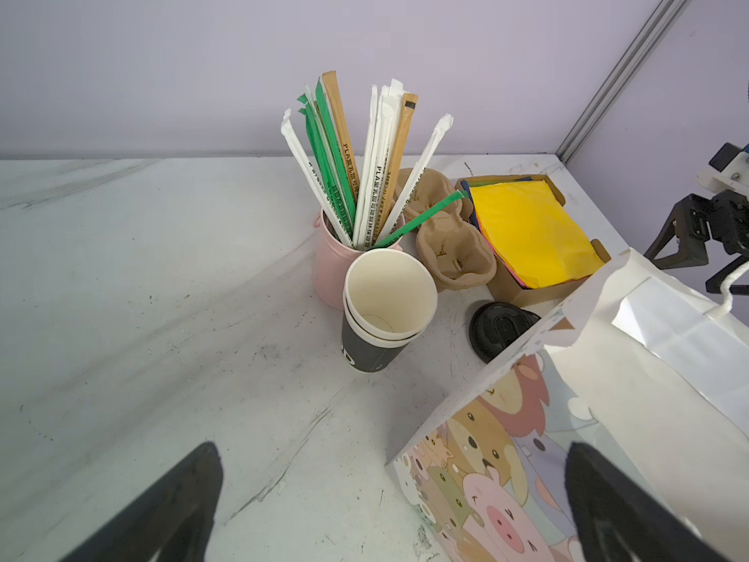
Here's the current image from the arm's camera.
If someone looks at a mirrored copy of this photo, which side, left or right, should they search for the cartoon-print paper bag located at <606, 388>? Answer: left
Would shifting the gripper to the left, as the camera sees it, shrink its sideways misalignment with the black lid? Answer: no
After a top-bottom mirror of this image, would the part of the cartoon-print paper bag located at <606, 388> sit in the left or right half? Answer: right
To hold on to the black lid with a single half-width crop, which side should I cut away, left or right? Answer: left
